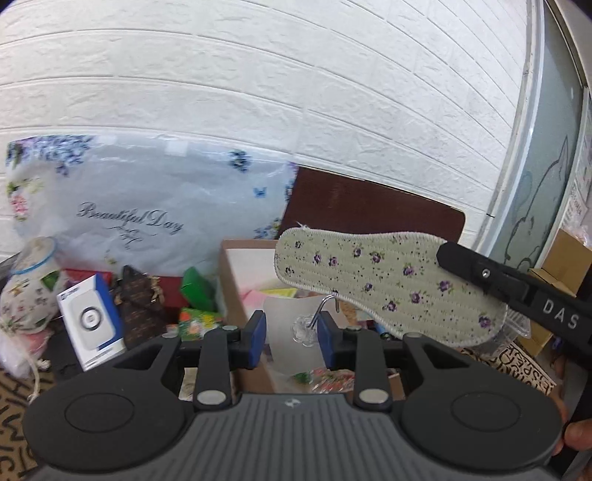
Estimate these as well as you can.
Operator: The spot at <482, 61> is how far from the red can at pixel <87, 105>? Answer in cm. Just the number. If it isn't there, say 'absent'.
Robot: absent
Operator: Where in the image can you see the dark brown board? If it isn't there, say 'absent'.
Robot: <370, 211>
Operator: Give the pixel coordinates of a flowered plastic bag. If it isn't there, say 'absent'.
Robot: <147, 214>
